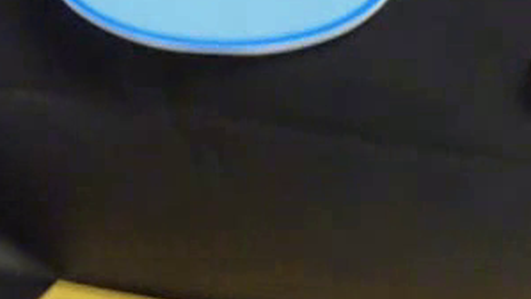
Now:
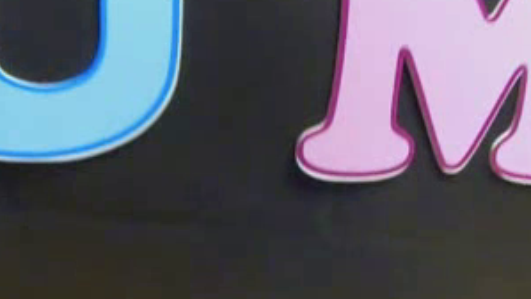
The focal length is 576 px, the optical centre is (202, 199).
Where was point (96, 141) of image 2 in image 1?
[300, 31]
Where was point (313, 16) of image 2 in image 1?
out of view
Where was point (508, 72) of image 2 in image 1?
out of view
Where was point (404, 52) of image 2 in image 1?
out of view
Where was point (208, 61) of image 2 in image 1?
out of view
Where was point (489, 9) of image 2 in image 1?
out of view
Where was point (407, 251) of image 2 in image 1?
out of view
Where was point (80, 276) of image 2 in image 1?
[250, 205]
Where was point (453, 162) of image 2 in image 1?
out of view
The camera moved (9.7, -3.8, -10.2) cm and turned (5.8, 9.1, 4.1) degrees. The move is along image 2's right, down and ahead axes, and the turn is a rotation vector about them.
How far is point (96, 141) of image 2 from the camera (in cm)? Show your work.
Same point in image 1: (300, 31)
Lens distortion: too large to triangulate
Estimated depth: about 53.0 cm
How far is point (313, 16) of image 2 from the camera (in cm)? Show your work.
Same point in image 1: out of view, so can't triangulate
Estimated depth: about 48.5 cm
